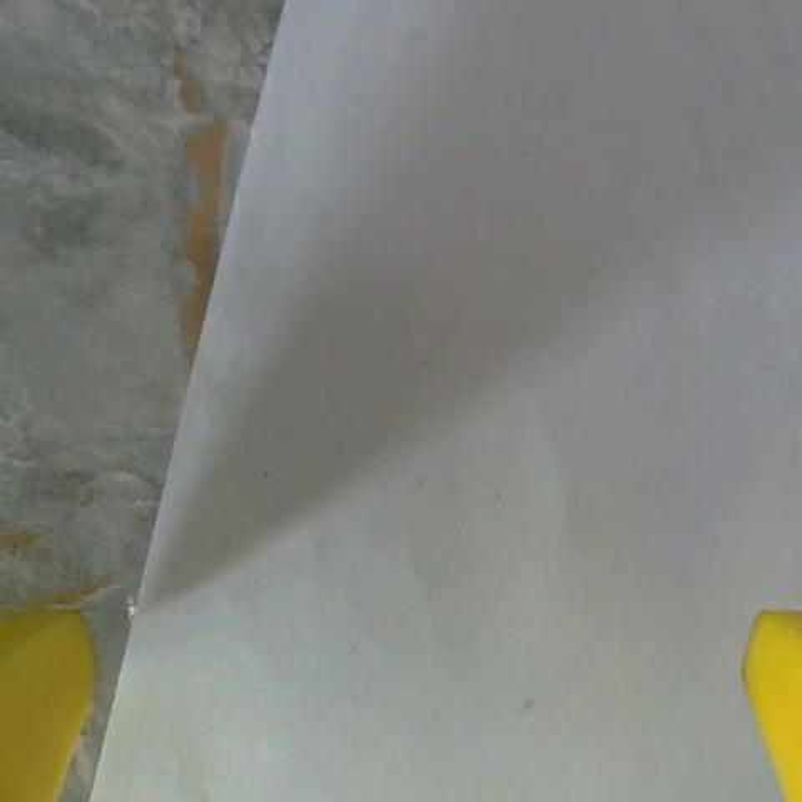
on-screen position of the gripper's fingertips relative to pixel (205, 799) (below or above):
above
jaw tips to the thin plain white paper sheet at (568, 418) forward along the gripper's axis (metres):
0.025
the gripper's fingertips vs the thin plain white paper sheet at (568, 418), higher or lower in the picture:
lower
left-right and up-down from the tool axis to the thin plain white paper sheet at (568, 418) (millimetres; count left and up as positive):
-24, 24
